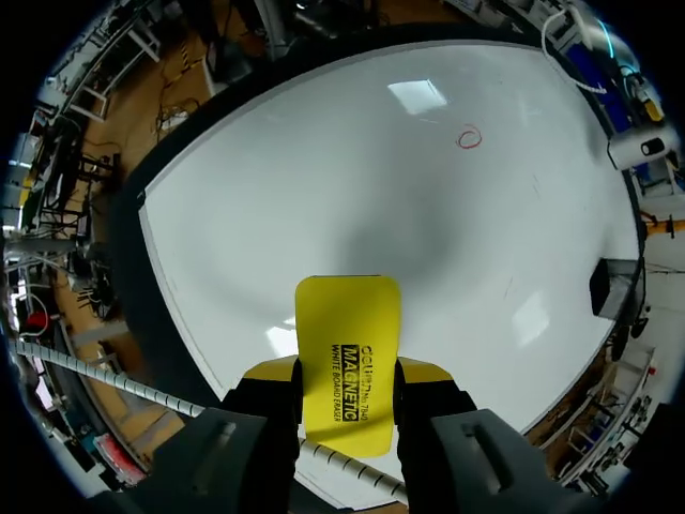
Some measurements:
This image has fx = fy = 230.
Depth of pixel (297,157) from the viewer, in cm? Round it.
19 cm.
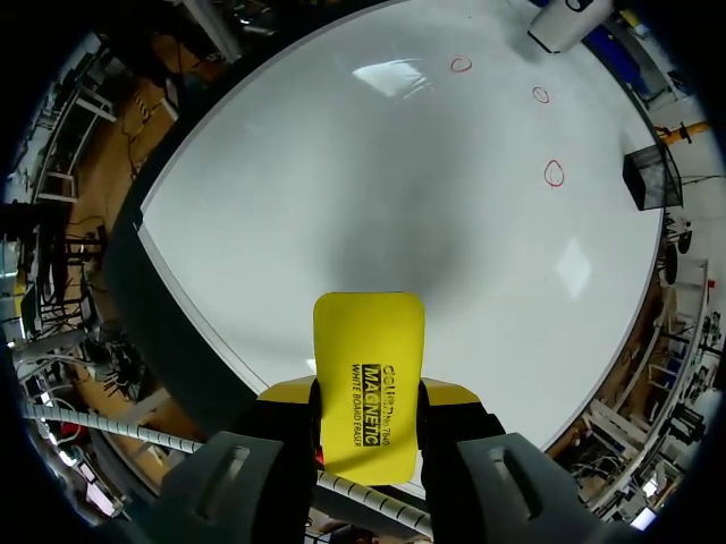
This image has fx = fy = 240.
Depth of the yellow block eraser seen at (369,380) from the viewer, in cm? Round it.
9 cm.
